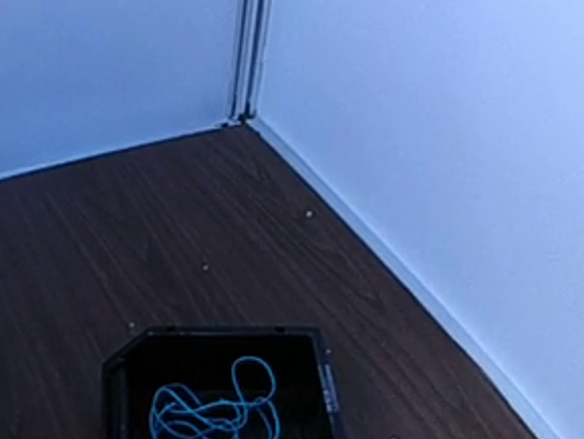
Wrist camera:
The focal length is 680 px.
Is the black tray at pixel (115, 419) or point (35, 103) the nearer one? Format: JSON
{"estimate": "black tray at pixel (115, 419)"}

Is point (95, 135) or point (504, 299) the nearer one? Format: JSON
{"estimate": "point (504, 299)"}

Is point (550, 137) or point (480, 240) the nearer one? Format: JSON
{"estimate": "point (550, 137)"}

How far into the scene is point (536, 87), counting from the camera in inches? Format: JSON
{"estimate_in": 22.7}

The black tray at pixel (115, 419) is how far from point (35, 103) in inches? Format: JSON
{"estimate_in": 17.9}

So how far away from us is point (516, 182) in this picture in inches? Format: JSON
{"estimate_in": 24.4}

How far off is point (95, 135) from point (504, 299) in inches? Format: JSON
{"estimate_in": 21.7}

what's the real distance point (480, 240) to point (550, 137)
In inches, please. Format: JSON
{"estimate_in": 5.6}

